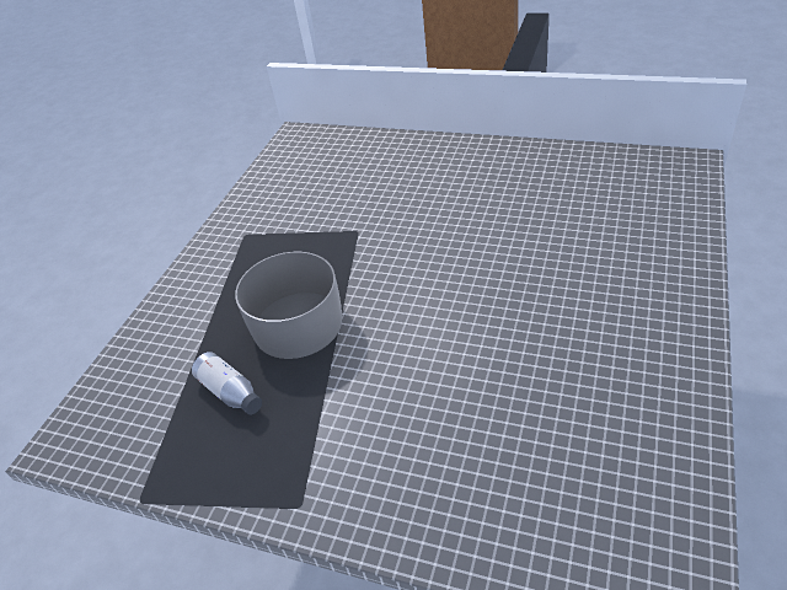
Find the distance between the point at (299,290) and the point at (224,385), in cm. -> 25.7 centimeters.
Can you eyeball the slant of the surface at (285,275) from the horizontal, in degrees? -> 88°.
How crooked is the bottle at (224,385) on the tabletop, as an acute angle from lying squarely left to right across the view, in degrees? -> 43°.
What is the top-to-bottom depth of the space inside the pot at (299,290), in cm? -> 9.4 centimeters.
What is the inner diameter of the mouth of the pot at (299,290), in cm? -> 16.2 centimeters.
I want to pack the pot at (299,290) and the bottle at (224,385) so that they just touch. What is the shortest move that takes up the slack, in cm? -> 6.2 centimeters.
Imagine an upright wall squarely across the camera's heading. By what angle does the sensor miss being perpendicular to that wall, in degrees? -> 46°.
